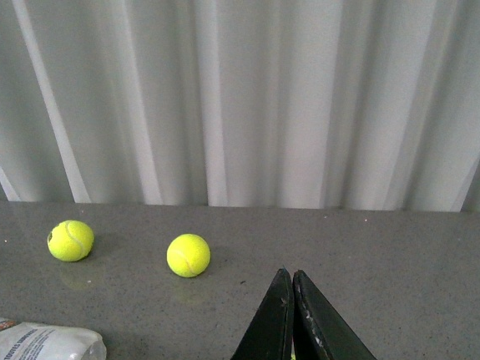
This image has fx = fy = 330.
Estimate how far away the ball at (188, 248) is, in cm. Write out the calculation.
Physical size ~ 6.5 cm
Edges: (188, 234), (188, 276)
Size in the image = 276 - 234 = 42 px
Distance from the camera = focal length * physical size / size in the image = 330 * 6.5 / 42 = 51.1 cm
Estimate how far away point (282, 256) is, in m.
0.57
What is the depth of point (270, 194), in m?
0.74
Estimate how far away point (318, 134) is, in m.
0.63
